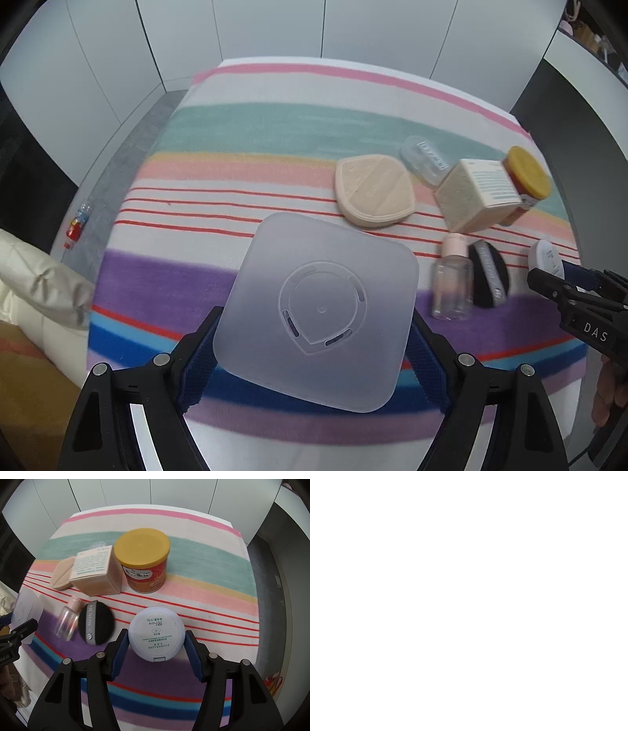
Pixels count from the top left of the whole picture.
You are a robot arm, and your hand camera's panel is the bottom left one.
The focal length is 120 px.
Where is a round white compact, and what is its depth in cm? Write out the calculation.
Pixel: (156, 633)
Edges: (136, 654), (176, 614)
Apparent size = sqrt((176 - 136)^2 + (654 - 614)^2) = 57 px
Real size: about 5.5 cm
Depth = focal length * real size / apparent size = 120 * 5.5 / 57 = 11.6 cm
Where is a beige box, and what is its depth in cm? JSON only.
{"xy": [97, 571], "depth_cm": 11.3}
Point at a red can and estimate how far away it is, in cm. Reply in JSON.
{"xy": [144, 560], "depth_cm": 10.5}
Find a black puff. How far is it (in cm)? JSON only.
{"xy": [97, 622], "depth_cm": 13.0}
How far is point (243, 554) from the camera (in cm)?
19.0
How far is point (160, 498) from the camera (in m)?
0.693
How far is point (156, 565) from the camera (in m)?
0.110
